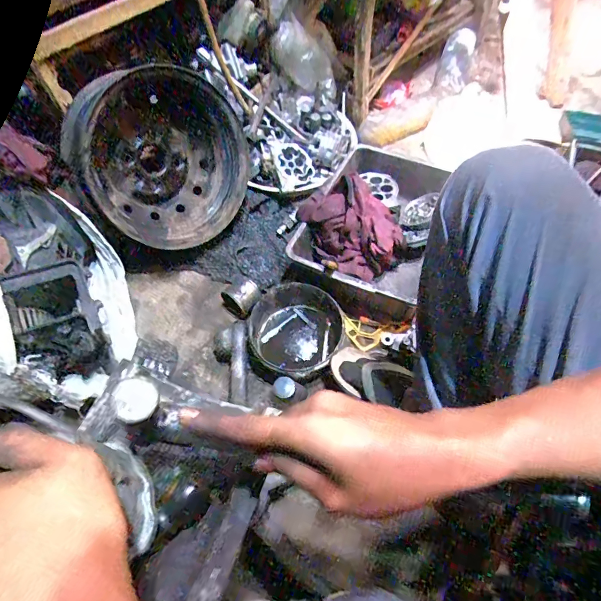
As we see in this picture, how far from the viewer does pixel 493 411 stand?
0.28m

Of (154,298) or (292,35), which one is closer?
(154,298)

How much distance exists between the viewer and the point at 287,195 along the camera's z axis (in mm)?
1012

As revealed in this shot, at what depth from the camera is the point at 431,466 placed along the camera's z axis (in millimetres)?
249

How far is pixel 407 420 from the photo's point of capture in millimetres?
273

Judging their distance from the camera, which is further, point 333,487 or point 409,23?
point 409,23

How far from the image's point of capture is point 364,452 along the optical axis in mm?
252

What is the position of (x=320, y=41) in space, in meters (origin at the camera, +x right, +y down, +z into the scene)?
(0.050, -0.665, 1.022)

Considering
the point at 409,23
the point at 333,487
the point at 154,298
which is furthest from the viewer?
the point at 409,23

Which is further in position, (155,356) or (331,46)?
(331,46)

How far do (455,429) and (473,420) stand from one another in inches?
0.67

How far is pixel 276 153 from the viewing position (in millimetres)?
1002

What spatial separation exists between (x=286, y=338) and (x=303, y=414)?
60.5 cm

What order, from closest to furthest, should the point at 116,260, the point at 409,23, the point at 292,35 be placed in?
the point at 116,260 → the point at 292,35 → the point at 409,23

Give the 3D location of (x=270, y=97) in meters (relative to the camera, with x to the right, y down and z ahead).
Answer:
(-0.086, -0.590, 1.156)

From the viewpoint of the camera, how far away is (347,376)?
2.356 feet

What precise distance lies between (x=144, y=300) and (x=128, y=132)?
37.5cm

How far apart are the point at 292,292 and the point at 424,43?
1.16 metres

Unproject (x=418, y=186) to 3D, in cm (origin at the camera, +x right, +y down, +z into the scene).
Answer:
(29.7, -28.6, 100.0)

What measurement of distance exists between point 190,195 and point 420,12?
984 mm

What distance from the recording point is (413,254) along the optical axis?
866mm

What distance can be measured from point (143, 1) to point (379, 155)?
59.6 centimetres

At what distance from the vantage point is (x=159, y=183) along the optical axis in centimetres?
94.6
